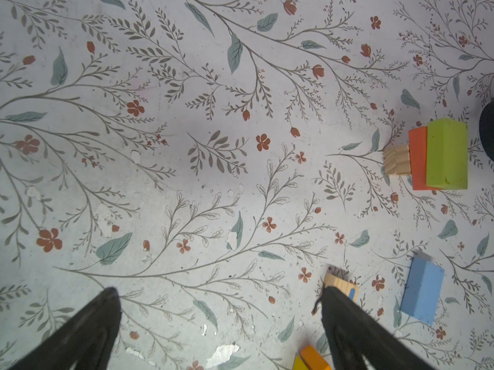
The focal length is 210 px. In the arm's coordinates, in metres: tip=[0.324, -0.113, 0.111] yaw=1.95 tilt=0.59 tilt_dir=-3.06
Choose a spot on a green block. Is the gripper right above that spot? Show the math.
Green block: pixel (447, 131)
Going straight down, the gripper lands at: (198, 246)
Error right in the picture: about 0.225 m
Error up in the picture: about 0.100 m
Picture right, in the arm's axes = (cos(yaw), sin(yaw)) = (cos(1.95), sin(1.95)) = (-0.370, 0.929)
Picture up, in the arm's axes = (-sin(yaw), cos(yaw)) = (-0.929, -0.370)
Move = error right * picture right + error up * picture up = 0.225 * (-0.370, 0.929) + 0.100 * (-0.929, -0.370) = (-0.176, 0.172) m
Target = tip + move = (0.324, -0.113) + (-0.176, 0.172) = (0.148, 0.059) m
Length of the move = sqrt((-0.176)^2 + 0.172^2) = 0.246 m
Lined up (within 0.02 m)? 0.246 >= 0.02, so no
